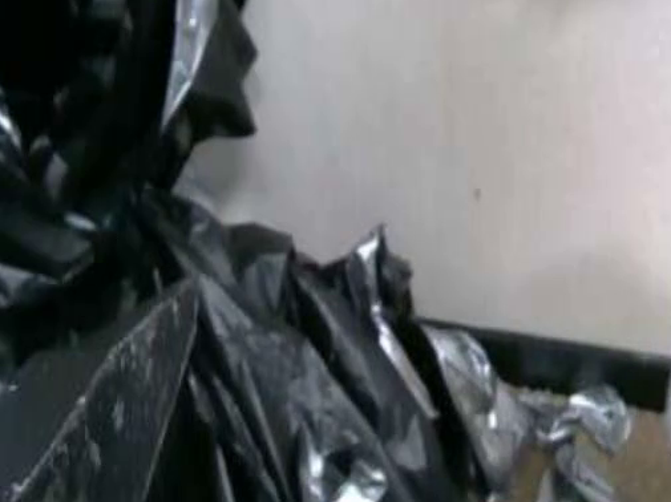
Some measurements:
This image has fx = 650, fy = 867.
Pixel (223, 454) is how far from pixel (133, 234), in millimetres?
123 mm
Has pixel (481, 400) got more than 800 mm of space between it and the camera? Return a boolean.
false
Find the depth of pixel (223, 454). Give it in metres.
0.386 m
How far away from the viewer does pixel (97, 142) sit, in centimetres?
42.9 cm
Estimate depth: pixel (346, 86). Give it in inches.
21.8 in
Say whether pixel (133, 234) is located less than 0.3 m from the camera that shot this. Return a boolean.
false
